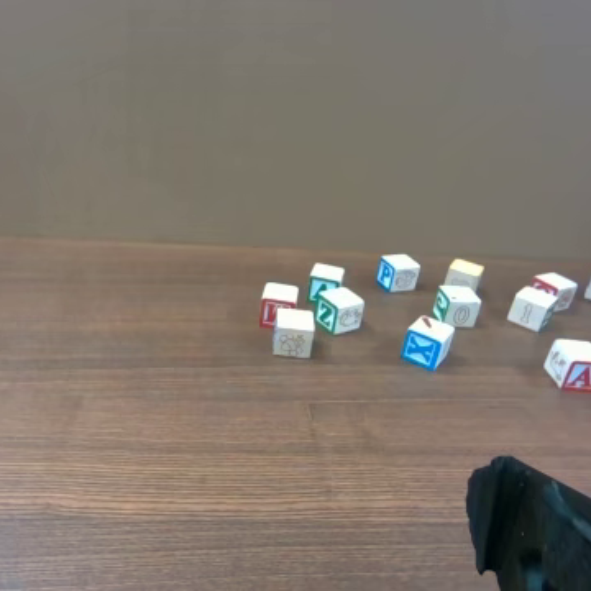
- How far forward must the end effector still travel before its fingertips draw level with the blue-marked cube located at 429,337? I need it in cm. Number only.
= 30
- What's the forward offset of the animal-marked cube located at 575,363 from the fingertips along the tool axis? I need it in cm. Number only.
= 28
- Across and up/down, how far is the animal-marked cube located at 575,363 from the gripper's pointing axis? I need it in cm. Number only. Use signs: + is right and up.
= (27, -16)
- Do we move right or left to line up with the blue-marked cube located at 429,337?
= right
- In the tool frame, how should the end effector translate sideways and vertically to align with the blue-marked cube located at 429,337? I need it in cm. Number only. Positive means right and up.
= (16, -15)
